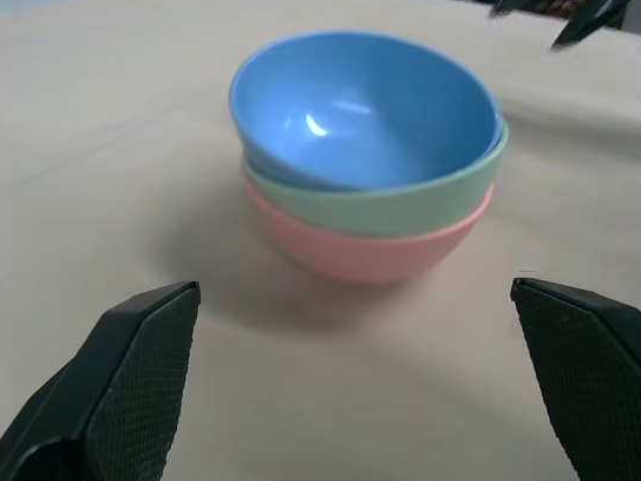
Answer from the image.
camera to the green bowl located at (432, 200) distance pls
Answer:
193 millimeters
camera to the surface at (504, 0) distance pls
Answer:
335 millimeters
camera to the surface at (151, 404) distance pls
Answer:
71 millimeters
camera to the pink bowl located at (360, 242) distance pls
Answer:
206 millimeters
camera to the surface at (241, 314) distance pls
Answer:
229 millimeters
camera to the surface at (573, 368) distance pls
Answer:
78 millimeters
